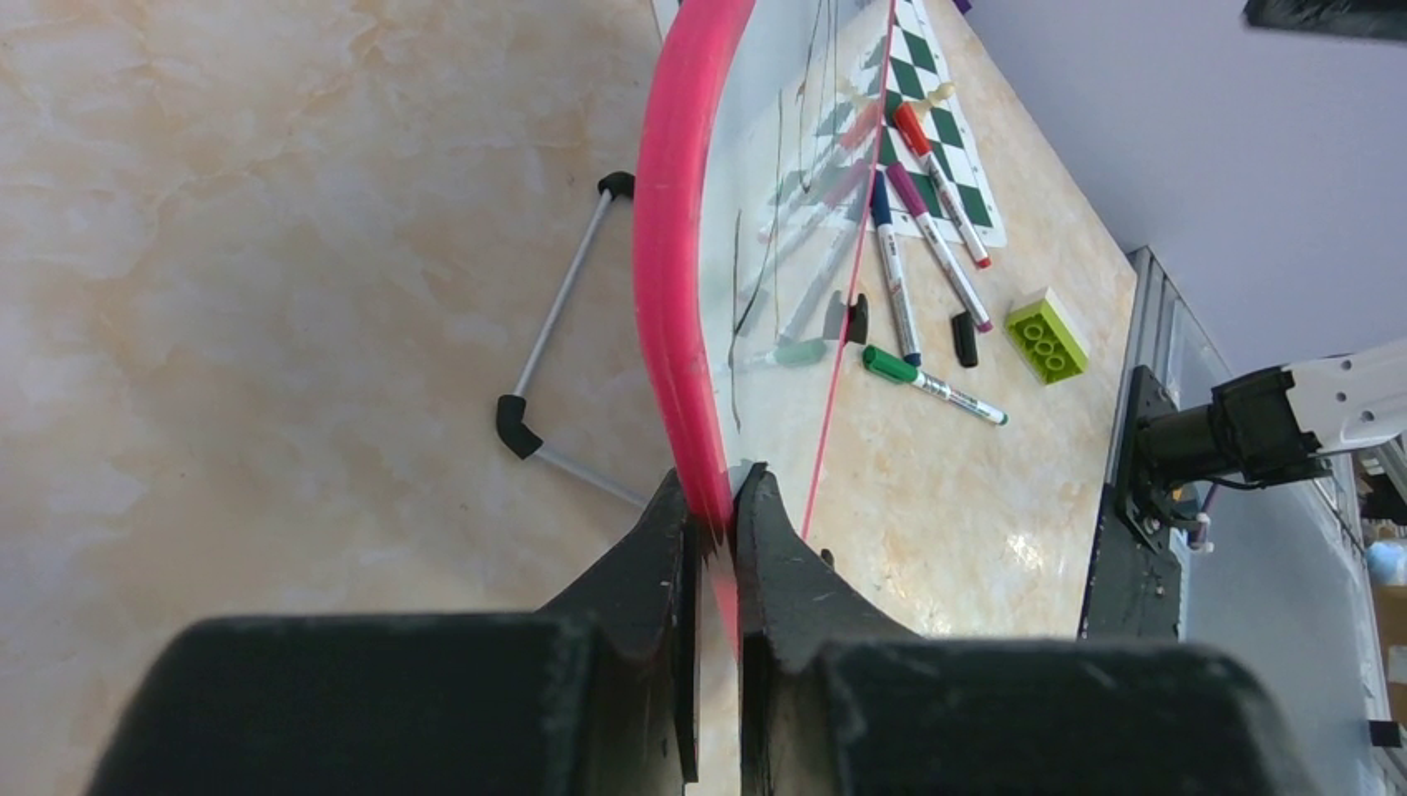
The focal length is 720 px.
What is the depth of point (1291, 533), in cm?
83.4
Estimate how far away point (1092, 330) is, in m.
0.664
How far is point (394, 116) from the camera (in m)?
0.294
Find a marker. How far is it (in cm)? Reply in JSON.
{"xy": [901, 181], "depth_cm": 51.9}
